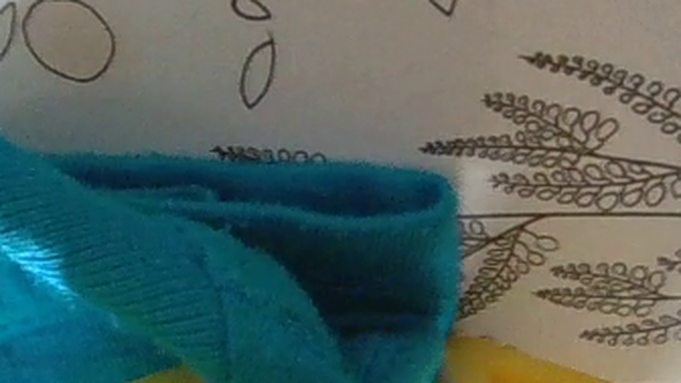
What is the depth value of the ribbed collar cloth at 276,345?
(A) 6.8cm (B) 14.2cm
(A)
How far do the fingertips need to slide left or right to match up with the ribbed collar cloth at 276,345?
0.7cm to the left.
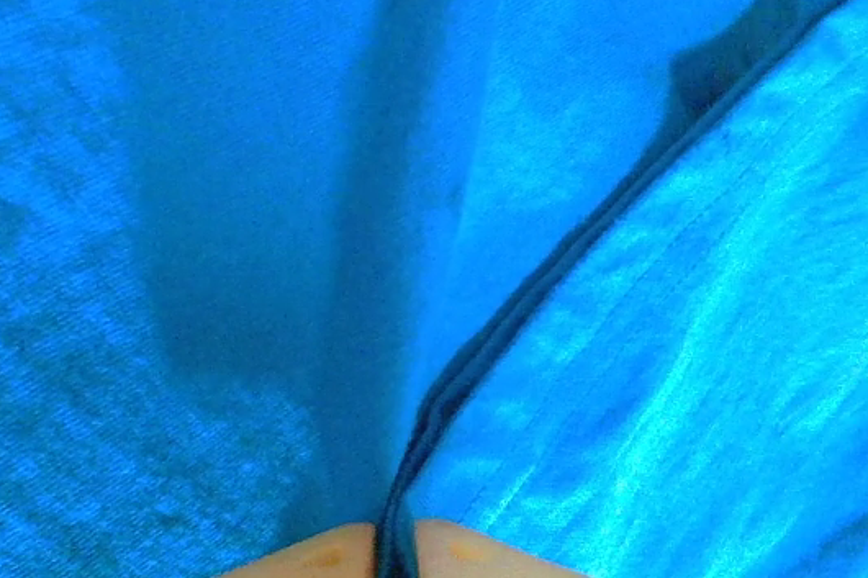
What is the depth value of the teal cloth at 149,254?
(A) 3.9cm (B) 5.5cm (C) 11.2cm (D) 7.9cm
(D)
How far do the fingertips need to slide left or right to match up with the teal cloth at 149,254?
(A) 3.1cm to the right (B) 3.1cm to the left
(B)
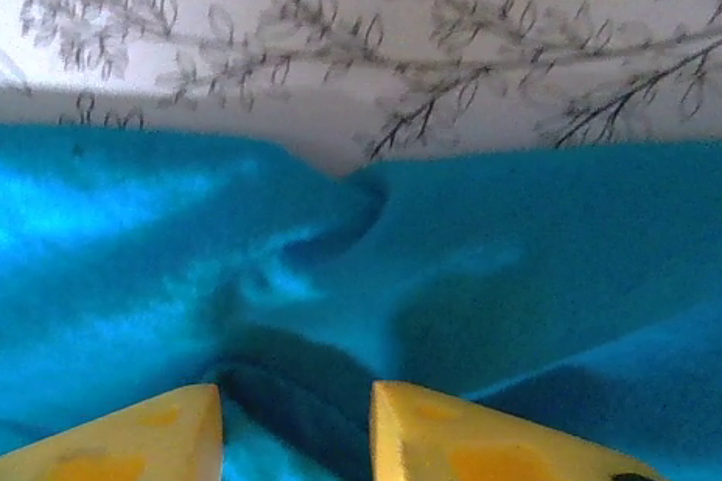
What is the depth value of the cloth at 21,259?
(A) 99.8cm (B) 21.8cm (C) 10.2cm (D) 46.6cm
(C)
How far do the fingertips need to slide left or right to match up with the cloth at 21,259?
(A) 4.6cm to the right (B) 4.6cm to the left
(B)
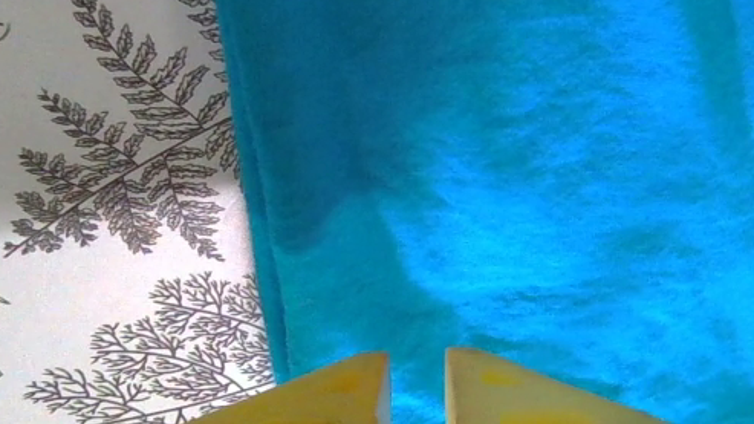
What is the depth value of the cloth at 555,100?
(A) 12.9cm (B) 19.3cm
(A)
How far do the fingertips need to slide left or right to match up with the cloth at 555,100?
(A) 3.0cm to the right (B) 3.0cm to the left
(A)
